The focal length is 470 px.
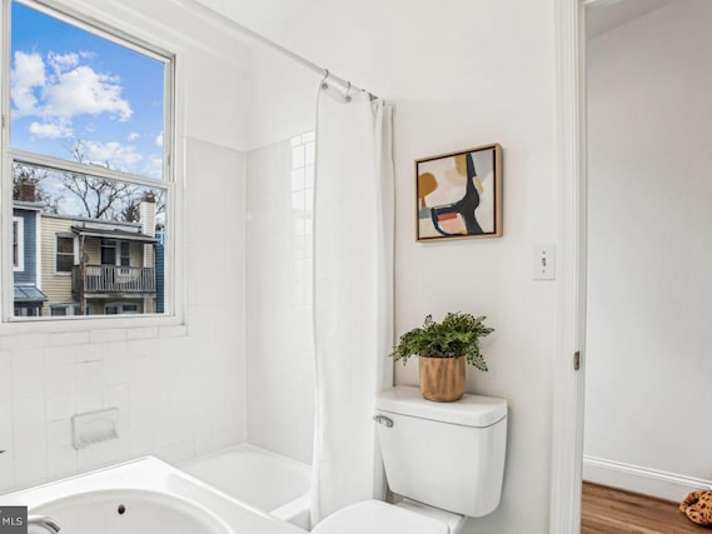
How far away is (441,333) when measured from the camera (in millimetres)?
1674

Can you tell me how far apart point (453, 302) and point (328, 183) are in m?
0.67

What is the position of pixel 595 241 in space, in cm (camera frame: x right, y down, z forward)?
(147, -15, 297)

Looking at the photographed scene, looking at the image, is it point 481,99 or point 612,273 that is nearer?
point 481,99

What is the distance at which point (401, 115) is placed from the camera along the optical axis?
6.60ft

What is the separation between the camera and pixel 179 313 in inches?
96.8

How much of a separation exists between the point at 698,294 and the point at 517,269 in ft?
5.24

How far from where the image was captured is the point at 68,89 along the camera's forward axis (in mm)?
2094

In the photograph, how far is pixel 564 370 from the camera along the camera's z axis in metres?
1.55

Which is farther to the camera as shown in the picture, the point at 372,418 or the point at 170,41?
the point at 170,41

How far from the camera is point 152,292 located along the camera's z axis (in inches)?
94.0

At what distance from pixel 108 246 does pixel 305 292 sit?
3.19 feet

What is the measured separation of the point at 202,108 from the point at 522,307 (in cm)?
194

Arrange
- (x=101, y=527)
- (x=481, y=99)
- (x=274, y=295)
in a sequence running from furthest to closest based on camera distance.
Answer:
1. (x=274, y=295)
2. (x=481, y=99)
3. (x=101, y=527)

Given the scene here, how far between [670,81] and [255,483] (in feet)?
10.4

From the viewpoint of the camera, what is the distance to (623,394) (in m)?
2.84

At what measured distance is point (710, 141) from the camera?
8.55ft

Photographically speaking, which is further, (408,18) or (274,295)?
(274,295)

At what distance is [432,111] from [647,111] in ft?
5.42

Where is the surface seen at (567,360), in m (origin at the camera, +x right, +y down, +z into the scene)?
(0.68, 0.30, 1.55)

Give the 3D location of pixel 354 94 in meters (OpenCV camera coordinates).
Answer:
(-0.01, -0.69, 1.90)

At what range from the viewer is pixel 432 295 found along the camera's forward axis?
6.25 feet

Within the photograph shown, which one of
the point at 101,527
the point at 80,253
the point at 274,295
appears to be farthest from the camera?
the point at 274,295
